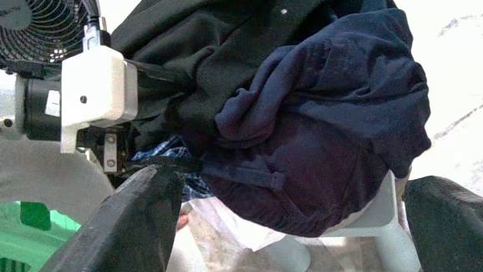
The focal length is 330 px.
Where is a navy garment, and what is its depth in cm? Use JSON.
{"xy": [331, 113], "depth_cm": 29.0}
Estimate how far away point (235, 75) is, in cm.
31.0
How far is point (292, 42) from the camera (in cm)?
32.6
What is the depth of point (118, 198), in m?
0.073
